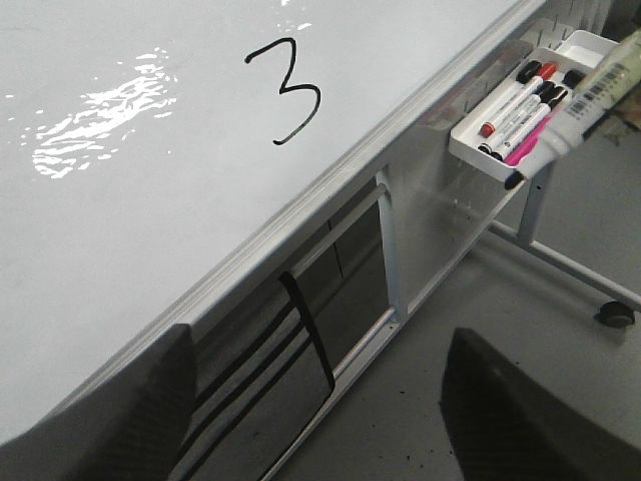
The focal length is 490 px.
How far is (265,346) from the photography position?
455 millimetres

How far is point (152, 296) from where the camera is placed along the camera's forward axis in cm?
30.2

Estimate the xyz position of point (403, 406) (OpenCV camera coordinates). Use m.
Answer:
(0.173, 0.393, 1.049)

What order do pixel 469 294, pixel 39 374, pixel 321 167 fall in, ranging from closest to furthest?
pixel 39 374 → pixel 321 167 → pixel 469 294

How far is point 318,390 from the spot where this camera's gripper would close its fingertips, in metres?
0.519

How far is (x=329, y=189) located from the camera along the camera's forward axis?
355 mm

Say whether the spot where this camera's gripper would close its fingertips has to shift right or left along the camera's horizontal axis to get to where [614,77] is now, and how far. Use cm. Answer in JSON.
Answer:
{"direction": "right", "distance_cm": 10.2}

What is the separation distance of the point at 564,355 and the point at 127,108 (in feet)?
3.495

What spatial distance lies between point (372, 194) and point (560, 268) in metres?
0.823

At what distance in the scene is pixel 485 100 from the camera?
1.901ft

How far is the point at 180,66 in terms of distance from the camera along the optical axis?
0.983 feet

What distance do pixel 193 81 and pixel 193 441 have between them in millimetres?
313

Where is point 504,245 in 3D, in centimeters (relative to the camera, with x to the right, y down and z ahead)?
(46.3, 6.2, 125.5)

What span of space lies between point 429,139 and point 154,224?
1.050 ft

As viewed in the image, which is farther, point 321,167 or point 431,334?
point 431,334

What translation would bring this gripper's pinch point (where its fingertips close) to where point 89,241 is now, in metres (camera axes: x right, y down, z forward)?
(-0.130, -0.021, 0.165)

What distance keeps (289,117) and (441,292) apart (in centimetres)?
94.7

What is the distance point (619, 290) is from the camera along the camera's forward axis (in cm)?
104.7

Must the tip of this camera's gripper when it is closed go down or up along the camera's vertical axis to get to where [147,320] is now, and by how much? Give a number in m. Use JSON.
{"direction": "down", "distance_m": 0.028}

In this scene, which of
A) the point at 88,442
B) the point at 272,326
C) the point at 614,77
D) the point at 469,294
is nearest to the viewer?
the point at 88,442

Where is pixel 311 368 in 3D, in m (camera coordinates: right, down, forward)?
(-0.010, 0.165, 0.551)

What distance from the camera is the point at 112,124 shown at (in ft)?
0.930

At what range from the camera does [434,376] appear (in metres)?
1.079

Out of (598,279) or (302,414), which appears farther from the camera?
(598,279)

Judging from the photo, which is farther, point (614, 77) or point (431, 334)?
point (431, 334)

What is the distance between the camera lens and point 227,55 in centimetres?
31.4

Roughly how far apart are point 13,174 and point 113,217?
0.053 m
